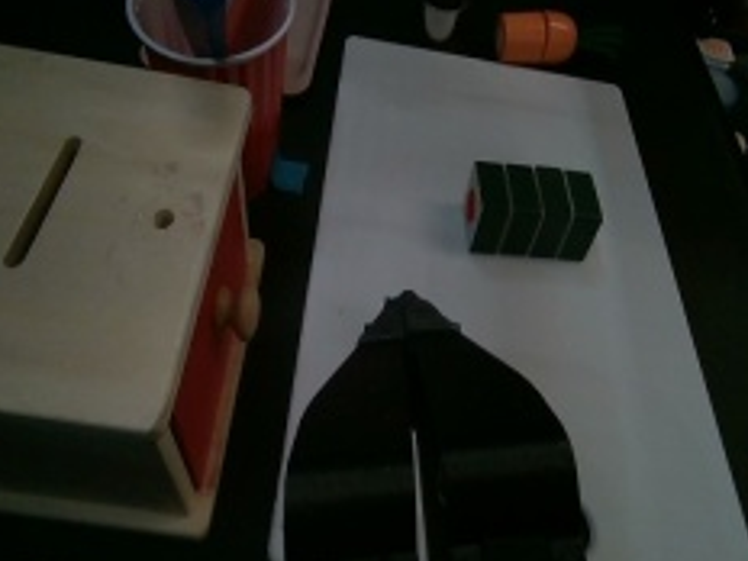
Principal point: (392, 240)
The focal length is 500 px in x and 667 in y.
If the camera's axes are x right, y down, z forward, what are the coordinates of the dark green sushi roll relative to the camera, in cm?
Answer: (9.8, -1.7, 34.5)
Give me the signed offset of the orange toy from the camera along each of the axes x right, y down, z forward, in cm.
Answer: (15.0, -15.1, 49.2)
